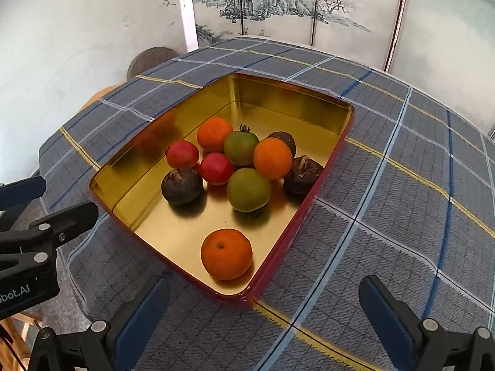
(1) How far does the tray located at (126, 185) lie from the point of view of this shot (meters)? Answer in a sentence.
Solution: Along the camera's viewing axis, the tray located at (126, 185) is 0.207 m out.
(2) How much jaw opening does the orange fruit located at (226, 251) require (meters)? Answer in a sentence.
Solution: The breadth of the orange fruit located at (226, 251) is about 0.037 m.
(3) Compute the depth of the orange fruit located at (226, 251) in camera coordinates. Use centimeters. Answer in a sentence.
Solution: The orange fruit located at (226, 251) is at a depth of 15.0 cm.
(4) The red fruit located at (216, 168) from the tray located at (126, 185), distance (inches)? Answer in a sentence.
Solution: The tray located at (126, 185) lies at a distance from the red fruit located at (216, 168) of about 4.1 in.
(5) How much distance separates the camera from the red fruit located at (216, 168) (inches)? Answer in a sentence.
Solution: The range from the camera to the red fruit located at (216, 168) is 7.8 in.
